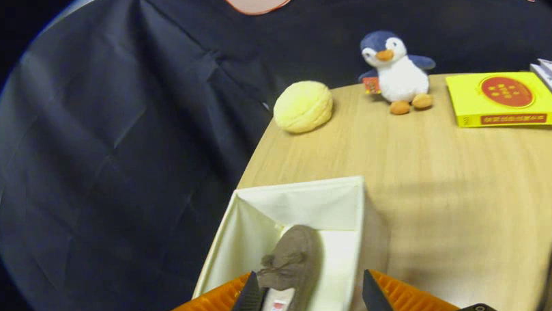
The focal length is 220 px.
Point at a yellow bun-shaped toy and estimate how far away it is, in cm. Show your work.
Pixel: (303, 106)
Edge pixels: (273, 107), (332, 107)
Size in pixels = 332 - 273 = 59 px
True size ≈ 15.5 cm
Depth = focal length × true size / size in pixels = 220 × 15.5 / 59 = 57.8 cm
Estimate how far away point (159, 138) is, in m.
0.718
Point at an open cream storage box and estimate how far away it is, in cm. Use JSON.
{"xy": [334, 204], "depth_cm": 28.6}
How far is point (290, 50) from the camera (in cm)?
72.6
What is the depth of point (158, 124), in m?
0.708
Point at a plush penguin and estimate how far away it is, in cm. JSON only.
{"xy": [398, 72], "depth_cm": 42.2}
